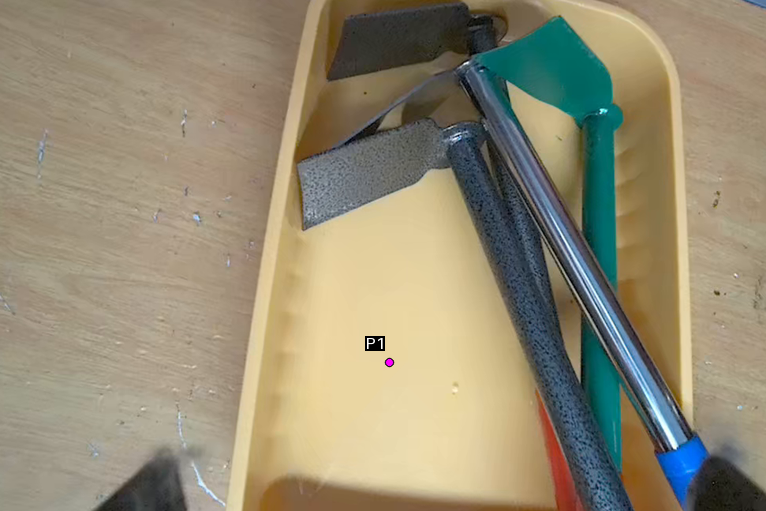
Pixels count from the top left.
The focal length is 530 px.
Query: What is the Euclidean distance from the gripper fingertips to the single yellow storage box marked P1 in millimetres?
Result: ~256 millimeters.
